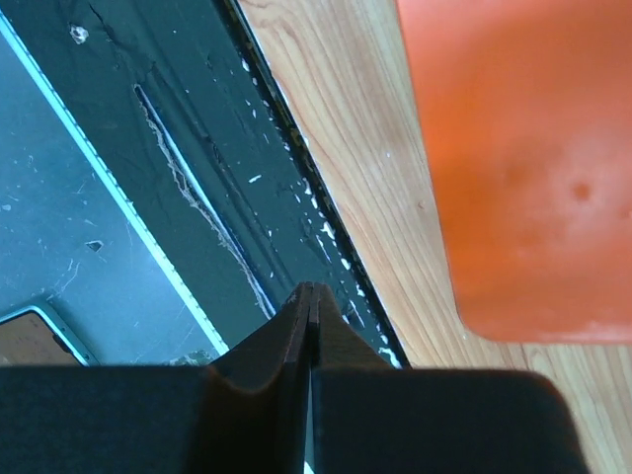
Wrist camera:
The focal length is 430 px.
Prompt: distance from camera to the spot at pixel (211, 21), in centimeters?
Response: 20.6

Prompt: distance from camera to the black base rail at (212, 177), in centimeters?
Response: 24.7

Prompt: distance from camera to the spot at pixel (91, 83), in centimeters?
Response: 23.9

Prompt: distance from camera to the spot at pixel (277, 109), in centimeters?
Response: 22.2

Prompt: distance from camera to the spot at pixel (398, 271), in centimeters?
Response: 24.0

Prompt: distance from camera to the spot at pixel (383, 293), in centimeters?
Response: 25.0

